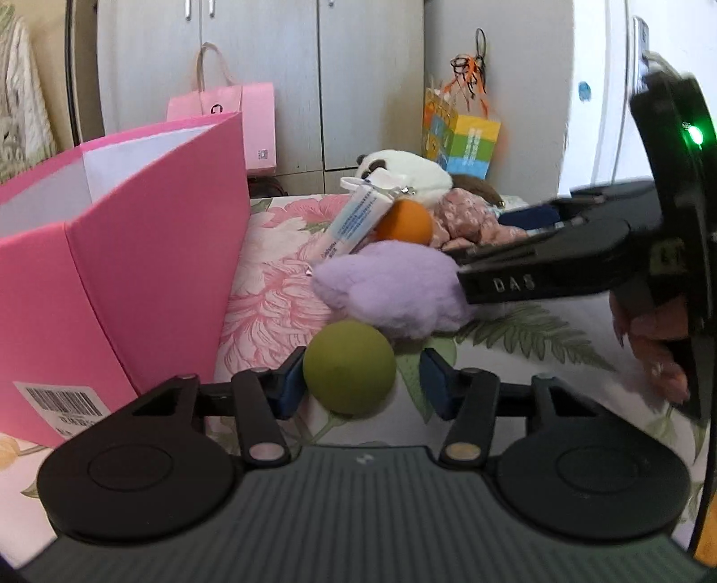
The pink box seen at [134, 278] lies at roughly 0.084 m from the camera.
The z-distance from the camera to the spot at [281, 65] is 0.818 m.
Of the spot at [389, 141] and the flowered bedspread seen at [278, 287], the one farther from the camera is the spot at [389, 141].
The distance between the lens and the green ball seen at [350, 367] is 0.116 m.
